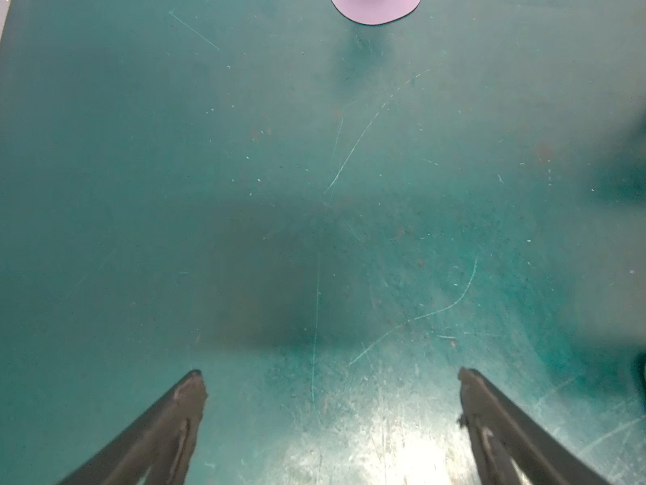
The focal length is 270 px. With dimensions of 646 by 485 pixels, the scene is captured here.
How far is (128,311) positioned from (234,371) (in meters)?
0.074

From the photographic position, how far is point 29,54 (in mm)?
209

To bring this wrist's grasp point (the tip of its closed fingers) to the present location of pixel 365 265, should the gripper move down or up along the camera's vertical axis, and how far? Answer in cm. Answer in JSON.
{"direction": "up", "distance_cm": 3.5}

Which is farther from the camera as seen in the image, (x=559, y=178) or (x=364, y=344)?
(x=559, y=178)

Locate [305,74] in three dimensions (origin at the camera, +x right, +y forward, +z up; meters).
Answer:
(-0.013, 0.209, 0.122)

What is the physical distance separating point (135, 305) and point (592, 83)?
0.374 meters

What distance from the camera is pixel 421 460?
157mm

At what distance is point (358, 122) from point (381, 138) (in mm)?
20

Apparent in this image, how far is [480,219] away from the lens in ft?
0.612

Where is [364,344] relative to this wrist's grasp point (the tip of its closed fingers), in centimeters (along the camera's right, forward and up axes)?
(2.3, 7.4, -1.0)

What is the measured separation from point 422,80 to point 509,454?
0.222 metres

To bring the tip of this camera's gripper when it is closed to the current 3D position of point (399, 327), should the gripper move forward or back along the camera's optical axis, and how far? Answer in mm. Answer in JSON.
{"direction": "forward", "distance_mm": 76}

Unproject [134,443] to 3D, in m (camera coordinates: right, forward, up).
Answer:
(-0.044, 0.066, -0.044)

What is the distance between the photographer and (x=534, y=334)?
171 mm

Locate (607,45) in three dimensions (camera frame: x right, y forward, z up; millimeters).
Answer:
(243, 219, 157)

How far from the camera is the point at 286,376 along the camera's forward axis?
0.542 feet

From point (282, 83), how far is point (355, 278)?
0.486 ft

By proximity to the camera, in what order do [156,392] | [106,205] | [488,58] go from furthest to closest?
[488,58], [106,205], [156,392]

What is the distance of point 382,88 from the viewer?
207 millimetres

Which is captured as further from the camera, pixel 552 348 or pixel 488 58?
pixel 488 58

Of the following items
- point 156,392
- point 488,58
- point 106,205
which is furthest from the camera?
point 488,58

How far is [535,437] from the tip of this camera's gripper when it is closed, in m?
0.058

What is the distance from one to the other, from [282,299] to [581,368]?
0.633ft

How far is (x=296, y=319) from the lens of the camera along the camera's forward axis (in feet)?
0.564

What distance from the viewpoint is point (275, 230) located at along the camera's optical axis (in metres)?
0.183

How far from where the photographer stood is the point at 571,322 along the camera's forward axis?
173 mm

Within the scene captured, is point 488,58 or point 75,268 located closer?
point 75,268
